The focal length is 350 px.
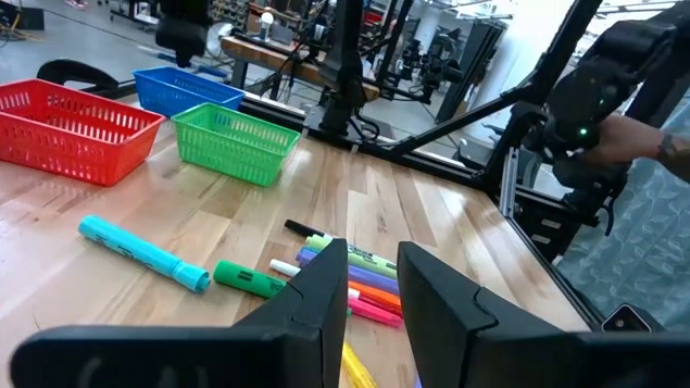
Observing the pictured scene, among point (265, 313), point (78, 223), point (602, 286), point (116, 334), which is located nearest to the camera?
point (116, 334)

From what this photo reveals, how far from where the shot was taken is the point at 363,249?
0.430 meters

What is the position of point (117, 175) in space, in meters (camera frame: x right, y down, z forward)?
(-0.249, -0.020, 0.384)

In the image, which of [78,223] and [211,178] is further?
[211,178]

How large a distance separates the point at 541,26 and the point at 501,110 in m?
3.276

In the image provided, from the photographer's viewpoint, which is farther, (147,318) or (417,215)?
(417,215)

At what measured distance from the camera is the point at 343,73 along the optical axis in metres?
0.675

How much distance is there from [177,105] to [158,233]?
32.3 centimetres

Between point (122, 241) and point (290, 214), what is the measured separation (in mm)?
195

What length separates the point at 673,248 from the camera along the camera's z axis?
6.290ft

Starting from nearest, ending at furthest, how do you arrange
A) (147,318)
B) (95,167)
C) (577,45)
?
(147,318) < (95,167) < (577,45)

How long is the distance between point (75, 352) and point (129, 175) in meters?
0.443

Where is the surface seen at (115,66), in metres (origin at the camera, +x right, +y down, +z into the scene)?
(-1.716, -0.951, 2.632)

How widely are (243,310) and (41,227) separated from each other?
192 mm

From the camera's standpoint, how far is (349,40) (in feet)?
2.149

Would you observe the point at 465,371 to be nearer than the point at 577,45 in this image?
Yes

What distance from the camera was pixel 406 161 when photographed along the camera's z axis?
77.3 centimetres

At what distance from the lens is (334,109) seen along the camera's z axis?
0.730 m

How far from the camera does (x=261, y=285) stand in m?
0.306

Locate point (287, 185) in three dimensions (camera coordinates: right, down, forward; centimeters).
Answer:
(-8.5, -1.3, 52.0)

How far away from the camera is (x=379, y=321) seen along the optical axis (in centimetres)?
33.3

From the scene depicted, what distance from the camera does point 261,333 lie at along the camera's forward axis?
0.035m

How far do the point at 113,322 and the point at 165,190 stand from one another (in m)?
0.190
